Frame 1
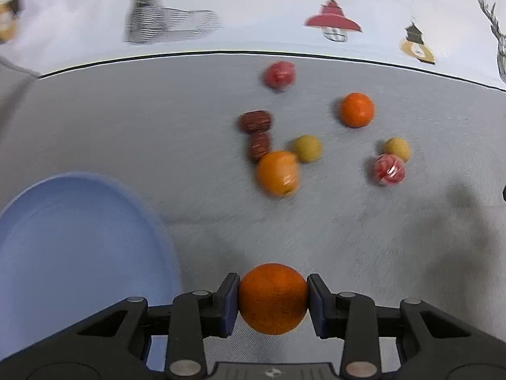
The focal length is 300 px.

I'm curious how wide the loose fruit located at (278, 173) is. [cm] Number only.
3.6
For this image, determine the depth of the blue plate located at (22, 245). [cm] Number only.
19.2
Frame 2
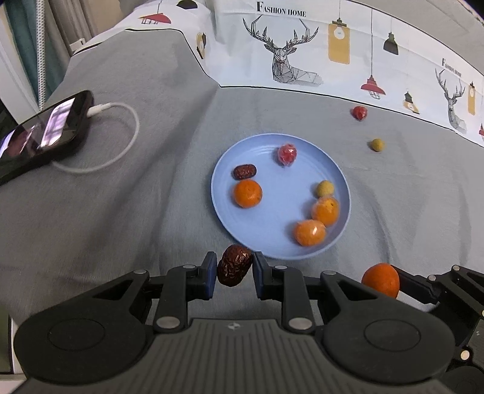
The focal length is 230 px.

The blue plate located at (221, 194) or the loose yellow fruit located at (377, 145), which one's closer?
blue plate
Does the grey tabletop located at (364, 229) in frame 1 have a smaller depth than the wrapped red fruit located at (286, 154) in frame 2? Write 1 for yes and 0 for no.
1
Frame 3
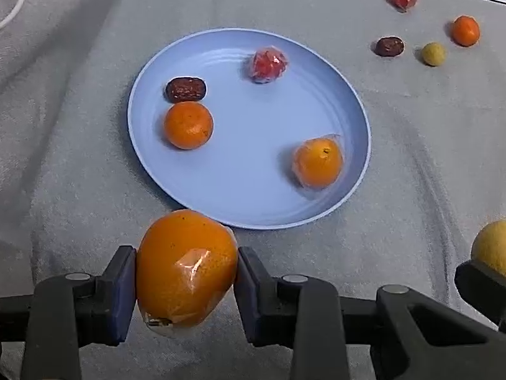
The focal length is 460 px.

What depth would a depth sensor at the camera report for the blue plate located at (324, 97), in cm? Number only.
40.2
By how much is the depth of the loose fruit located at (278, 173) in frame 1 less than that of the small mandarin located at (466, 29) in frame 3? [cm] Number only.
22.1
